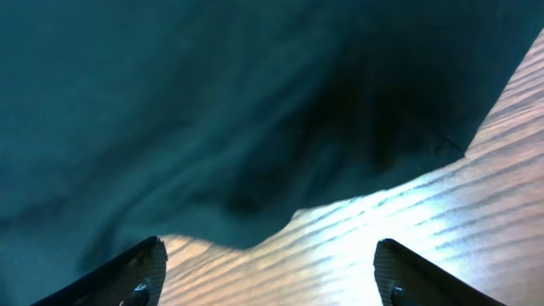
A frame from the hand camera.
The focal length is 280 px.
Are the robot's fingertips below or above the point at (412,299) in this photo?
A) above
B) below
A
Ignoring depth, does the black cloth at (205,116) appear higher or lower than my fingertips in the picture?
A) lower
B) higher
B
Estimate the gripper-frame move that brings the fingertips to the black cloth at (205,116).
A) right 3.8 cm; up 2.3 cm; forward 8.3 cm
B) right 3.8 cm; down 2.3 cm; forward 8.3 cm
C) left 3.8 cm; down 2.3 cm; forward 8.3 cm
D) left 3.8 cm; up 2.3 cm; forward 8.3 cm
D
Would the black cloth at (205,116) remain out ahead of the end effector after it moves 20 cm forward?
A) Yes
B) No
B
